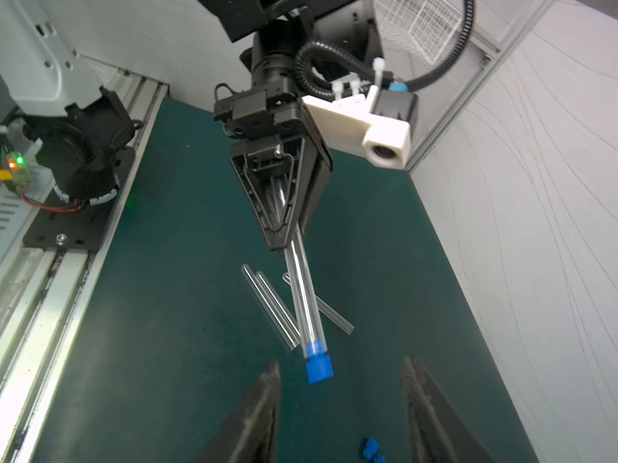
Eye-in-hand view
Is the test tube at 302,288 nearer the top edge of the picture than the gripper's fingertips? yes
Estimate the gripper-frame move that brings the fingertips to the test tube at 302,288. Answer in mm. left 26 millimetres; down 28 millimetres; forward 80 millimetres
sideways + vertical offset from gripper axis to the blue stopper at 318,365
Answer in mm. left 14 millimetres; down 58 millimetres
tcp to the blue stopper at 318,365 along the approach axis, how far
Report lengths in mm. 46 millimetres
